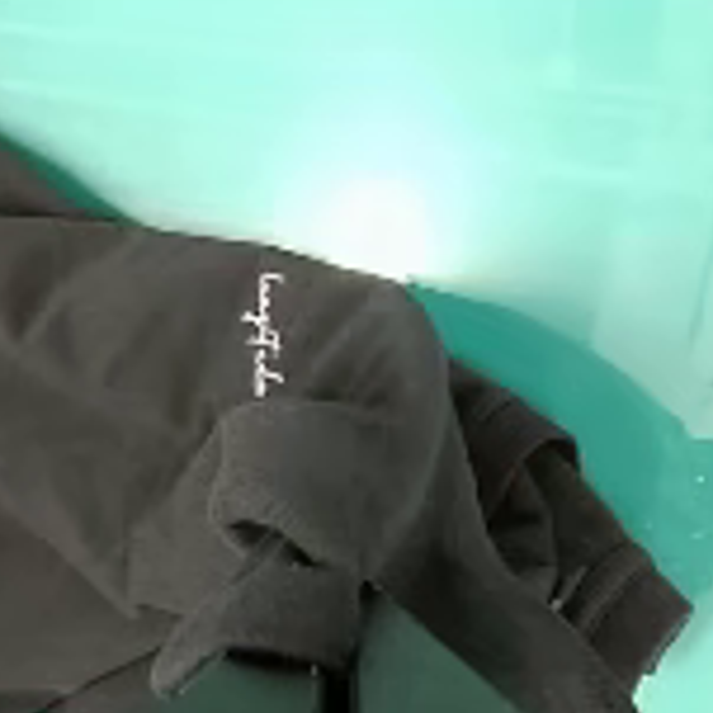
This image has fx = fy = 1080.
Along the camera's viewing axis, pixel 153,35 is 405 mm out.
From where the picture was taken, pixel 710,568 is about 346 mm away.
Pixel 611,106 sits 357 mm from the camera.
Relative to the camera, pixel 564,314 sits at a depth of 360 mm.
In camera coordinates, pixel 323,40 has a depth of 386 mm.
